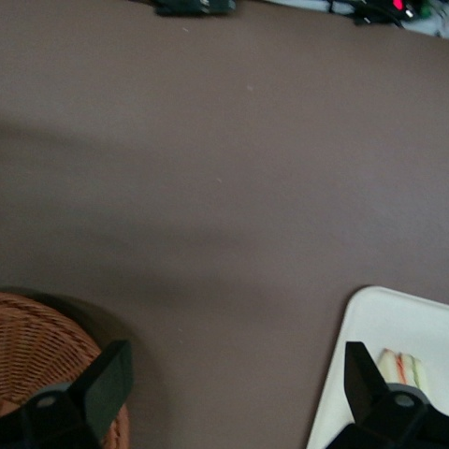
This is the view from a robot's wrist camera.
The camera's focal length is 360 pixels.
you're the gripper. is the basket at (25,348) less than 0.7 metres from your fingertips? True or false?
true
